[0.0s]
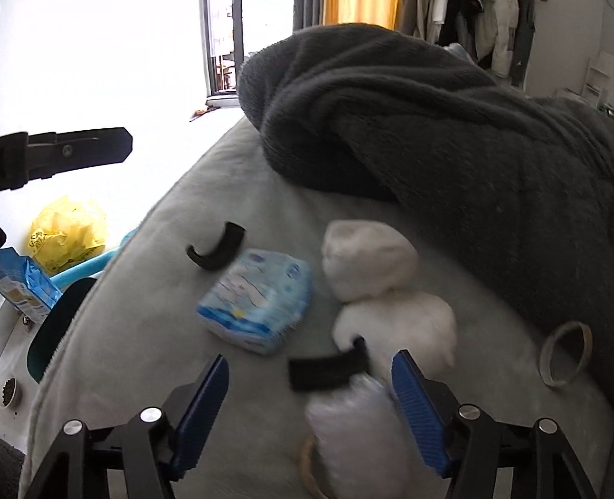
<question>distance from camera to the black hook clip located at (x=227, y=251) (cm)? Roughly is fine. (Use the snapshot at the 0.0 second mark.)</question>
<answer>23</answer>
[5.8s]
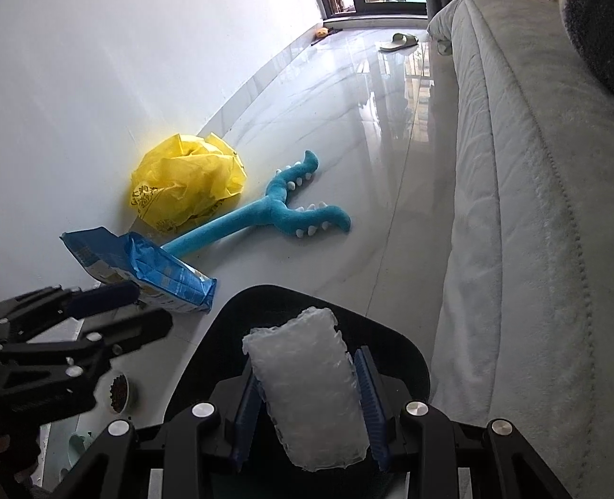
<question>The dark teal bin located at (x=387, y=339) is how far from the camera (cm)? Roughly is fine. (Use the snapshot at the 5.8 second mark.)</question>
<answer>23</answer>
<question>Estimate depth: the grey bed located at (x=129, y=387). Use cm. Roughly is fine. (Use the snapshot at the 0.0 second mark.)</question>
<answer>14</answer>
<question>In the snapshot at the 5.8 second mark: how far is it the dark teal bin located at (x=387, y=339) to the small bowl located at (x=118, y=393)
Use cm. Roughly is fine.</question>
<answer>71</answer>
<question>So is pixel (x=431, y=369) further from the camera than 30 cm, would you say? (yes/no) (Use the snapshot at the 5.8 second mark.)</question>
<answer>no</answer>
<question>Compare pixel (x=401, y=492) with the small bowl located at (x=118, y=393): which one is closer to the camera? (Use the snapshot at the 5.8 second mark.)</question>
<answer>pixel (x=401, y=492)</answer>
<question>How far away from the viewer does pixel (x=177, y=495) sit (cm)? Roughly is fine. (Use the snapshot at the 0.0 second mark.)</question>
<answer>10</answer>
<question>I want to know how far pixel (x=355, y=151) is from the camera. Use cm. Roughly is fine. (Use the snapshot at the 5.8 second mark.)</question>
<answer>79</answer>
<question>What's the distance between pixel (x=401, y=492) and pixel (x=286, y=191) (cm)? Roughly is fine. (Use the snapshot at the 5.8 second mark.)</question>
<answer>69</answer>
